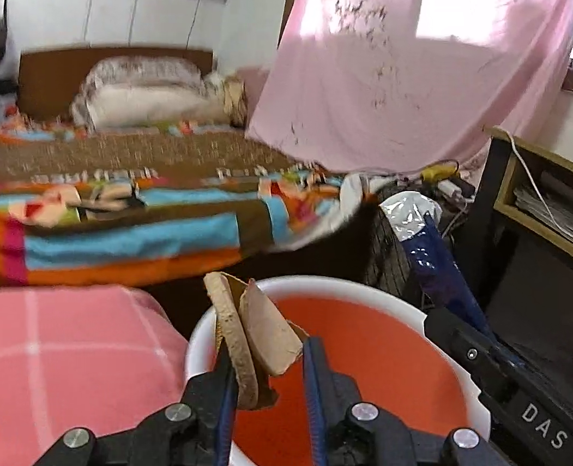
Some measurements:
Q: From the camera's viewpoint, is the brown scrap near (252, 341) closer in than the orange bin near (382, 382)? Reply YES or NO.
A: YES
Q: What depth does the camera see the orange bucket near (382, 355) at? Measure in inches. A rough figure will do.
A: 14 in
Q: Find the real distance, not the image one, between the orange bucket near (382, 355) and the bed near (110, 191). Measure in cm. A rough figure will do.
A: 70 cm
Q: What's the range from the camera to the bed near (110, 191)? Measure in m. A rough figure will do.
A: 0.73 m
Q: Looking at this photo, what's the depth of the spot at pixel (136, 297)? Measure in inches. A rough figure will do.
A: 12 in
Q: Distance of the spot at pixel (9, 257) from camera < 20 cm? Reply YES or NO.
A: NO
